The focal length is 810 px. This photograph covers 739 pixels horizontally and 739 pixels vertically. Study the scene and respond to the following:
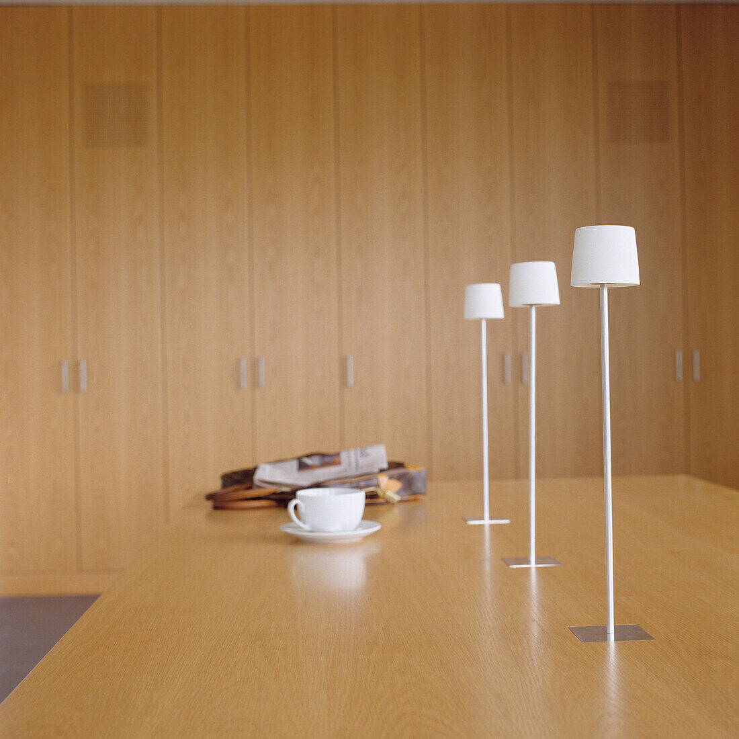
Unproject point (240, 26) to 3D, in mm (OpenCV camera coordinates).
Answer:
(-612, -1622, 3816)

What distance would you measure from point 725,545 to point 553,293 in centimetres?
48

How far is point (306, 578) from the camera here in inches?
44.6

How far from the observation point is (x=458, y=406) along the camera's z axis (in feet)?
12.6

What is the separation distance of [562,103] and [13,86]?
2.61 metres

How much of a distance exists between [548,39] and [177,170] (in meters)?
1.88

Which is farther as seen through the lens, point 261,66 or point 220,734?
point 261,66

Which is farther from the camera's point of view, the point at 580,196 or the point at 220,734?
the point at 580,196

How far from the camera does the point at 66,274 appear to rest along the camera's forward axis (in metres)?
3.80

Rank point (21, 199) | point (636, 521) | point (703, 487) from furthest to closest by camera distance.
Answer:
1. point (21, 199)
2. point (703, 487)
3. point (636, 521)

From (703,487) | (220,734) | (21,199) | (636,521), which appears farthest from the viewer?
(21,199)

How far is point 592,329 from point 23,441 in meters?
2.76

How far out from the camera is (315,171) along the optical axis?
12.5 ft

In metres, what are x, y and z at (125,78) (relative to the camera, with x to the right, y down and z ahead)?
(-1.16, -1.38, 3.82)

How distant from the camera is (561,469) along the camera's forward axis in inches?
153

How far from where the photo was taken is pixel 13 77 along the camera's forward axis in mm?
3801

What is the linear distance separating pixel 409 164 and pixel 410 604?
3.11 metres

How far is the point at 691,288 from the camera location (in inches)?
154

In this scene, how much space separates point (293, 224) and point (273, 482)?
2.24 meters

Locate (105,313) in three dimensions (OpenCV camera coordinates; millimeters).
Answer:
(-1246, -264, 3803)

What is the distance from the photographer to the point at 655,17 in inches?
153

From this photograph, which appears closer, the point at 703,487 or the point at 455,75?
the point at 703,487

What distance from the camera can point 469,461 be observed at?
3.87 metres
